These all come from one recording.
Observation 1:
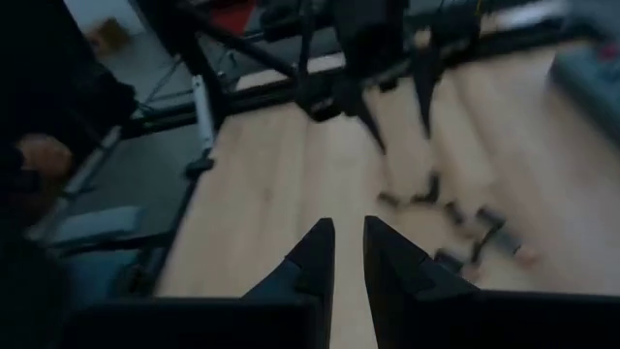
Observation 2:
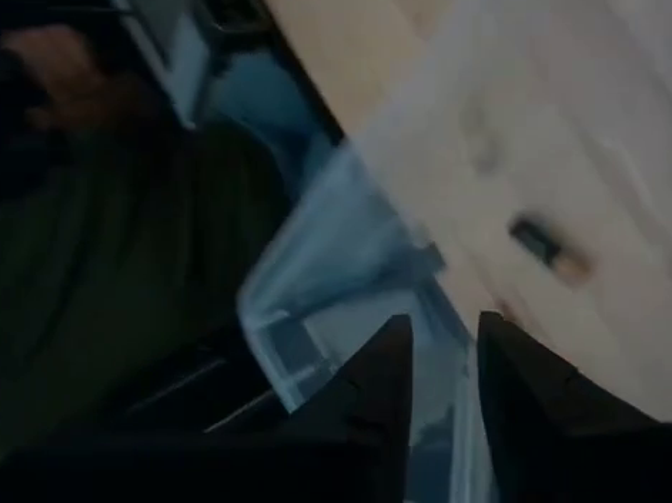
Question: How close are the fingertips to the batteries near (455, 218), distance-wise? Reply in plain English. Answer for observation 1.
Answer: Distance from the claw tips to the batteries near (455, 218) is estimated at 0.315 metres.

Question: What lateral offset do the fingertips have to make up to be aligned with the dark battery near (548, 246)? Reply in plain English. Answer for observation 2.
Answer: The left-right offset of the dark battery near (548, 246) with respect to the end effector is 0.077 metres right.

